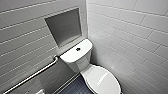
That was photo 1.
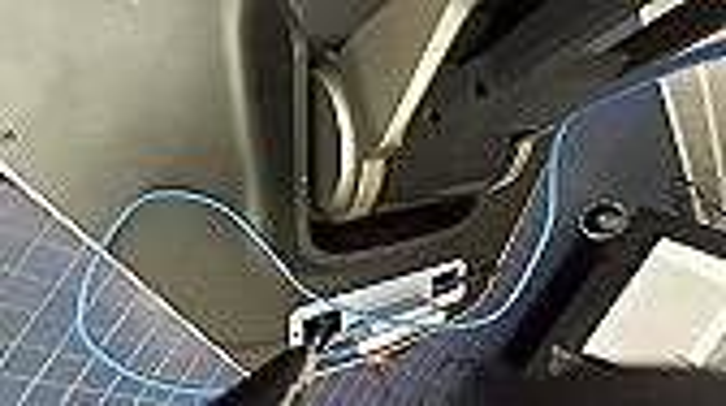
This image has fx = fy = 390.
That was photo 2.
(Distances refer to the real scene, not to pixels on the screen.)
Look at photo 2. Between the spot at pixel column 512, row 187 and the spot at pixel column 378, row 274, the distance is 8 inches.
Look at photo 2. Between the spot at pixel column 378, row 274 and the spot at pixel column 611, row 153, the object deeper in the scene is the spot at pixel column 611, row 153.
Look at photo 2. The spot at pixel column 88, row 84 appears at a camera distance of 10 inches.
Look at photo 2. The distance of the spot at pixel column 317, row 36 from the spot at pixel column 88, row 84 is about 7 inches.
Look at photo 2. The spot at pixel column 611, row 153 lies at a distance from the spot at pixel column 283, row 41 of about 48 inches.
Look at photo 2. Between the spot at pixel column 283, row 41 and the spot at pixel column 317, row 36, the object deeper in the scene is the spot at pixel column 317, row 36.
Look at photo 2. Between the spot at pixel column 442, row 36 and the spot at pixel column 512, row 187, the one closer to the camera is the spot at pixel column 442, row 36.
